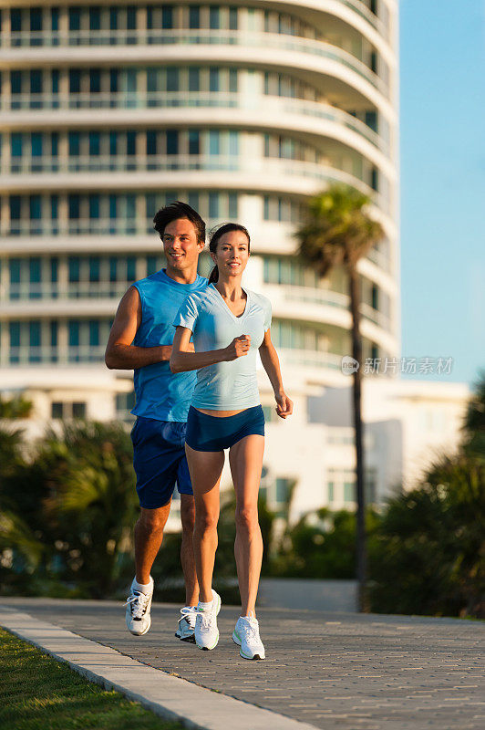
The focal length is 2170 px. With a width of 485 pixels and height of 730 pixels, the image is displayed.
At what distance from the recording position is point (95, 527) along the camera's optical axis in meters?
34.7

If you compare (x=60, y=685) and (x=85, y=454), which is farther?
(x=85, y=454)

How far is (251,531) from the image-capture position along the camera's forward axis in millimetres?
11677

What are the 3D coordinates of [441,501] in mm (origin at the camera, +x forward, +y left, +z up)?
(31720, -2913, -1993)

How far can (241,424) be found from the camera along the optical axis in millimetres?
11773

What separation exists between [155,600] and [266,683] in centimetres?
2356

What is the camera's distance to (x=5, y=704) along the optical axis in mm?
9833

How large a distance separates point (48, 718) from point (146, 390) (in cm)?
469

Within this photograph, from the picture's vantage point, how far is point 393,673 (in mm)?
10107

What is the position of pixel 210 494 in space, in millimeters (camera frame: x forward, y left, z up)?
(12114, 181, -720)

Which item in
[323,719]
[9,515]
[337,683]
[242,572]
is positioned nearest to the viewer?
[323,719]

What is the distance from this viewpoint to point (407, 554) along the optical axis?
103ft

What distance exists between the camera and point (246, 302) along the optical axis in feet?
39.5

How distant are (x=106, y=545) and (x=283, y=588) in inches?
825

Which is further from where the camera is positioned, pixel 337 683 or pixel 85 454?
pixel 85 454

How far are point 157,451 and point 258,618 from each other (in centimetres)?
424

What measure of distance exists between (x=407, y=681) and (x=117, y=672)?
1.32 m

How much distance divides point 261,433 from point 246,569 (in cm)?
74

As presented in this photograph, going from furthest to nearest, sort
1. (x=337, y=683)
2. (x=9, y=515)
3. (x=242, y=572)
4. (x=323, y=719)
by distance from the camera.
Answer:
(x=9, y=515), (x=242, y=572), (x=337, y=683), (x=323, y=719)

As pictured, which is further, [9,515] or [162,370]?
[9,515]

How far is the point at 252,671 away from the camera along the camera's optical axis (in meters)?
10.3

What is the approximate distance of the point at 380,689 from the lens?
30.1ft

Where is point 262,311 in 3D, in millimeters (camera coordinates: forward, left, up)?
(12039, -109, 296)
